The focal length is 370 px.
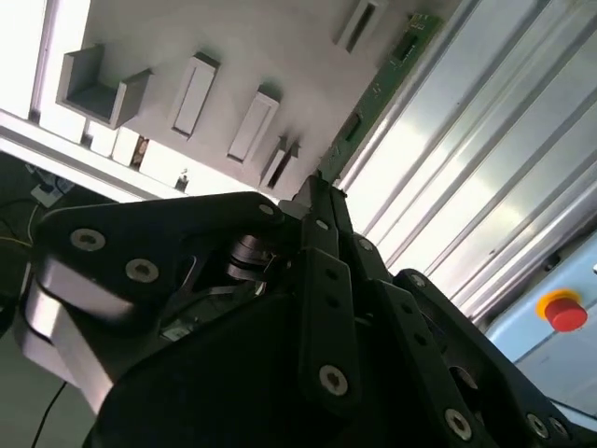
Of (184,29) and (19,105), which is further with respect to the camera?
(19,105)

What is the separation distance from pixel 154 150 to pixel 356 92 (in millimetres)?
163

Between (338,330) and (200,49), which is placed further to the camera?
(200,49)

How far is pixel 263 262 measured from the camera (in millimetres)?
116

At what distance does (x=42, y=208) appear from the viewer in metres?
1.264

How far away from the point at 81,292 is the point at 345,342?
0.171 ft

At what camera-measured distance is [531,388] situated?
0.303 ft

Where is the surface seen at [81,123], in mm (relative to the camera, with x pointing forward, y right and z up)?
(283, -166, 75)

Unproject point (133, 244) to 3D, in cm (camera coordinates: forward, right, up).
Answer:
(7.9, -3.5, -0.5)

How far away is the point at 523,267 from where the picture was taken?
0.350 m

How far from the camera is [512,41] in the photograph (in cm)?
24.9

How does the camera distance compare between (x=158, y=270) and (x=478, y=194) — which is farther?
(x=478, y=194)

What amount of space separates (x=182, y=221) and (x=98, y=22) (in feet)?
0.723

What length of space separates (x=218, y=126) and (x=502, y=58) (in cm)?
20.6

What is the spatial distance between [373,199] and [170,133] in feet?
0.561

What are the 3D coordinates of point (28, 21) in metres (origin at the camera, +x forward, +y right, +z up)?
(0.247, -0.181, 0.135)

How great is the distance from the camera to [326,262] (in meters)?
0.100

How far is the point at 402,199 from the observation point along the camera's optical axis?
12.34 inches

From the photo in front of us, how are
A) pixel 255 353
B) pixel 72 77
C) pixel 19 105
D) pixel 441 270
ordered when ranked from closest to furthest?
pixel 255 353 < pixel 72 77 < pixel 19 105 < pixel 441 270

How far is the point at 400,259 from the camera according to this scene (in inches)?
13.62

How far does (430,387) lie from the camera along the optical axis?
7.2 centimetres

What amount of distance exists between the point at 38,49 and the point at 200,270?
255 mm

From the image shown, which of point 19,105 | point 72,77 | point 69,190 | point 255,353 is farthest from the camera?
point 69,190
